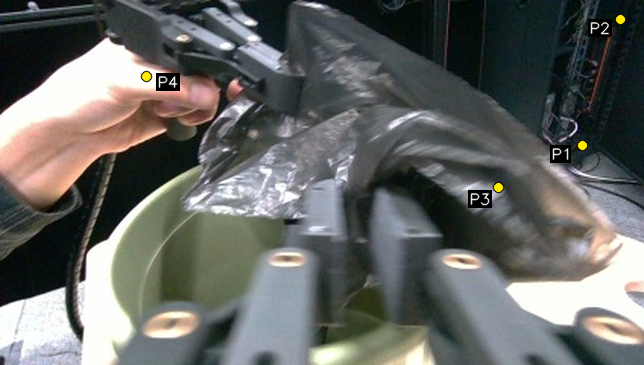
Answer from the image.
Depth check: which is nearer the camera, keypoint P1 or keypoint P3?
Keypoint P3
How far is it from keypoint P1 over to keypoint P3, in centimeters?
213.3 cm
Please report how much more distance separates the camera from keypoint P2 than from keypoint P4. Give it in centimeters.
134.1 cm
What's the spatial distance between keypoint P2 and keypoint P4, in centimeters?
213.9 cm
